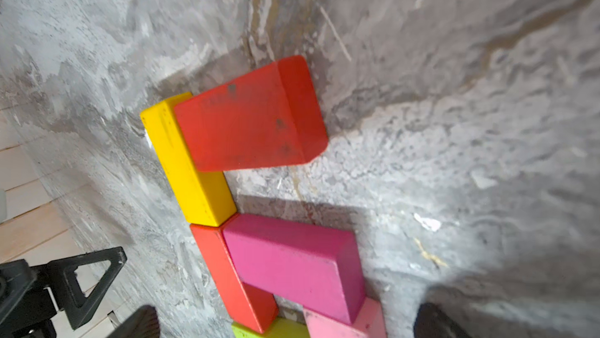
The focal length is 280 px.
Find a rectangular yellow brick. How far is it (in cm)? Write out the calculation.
Location: (203, 195)
Opposite edges: (164, 100), (213, 226)
Apparent size = sqrt((213 - 164)^2 + (226 - 100)^2) = 135 px
True size: about 5.9 cm
Depth = focal length * true size / apparent size = 280 * 5.9 / 135 = 12.2 cm
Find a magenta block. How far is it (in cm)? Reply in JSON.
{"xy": [298, 260], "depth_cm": 10.6}
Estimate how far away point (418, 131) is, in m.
0.076
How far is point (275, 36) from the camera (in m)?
0.092
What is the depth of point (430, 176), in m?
0.079
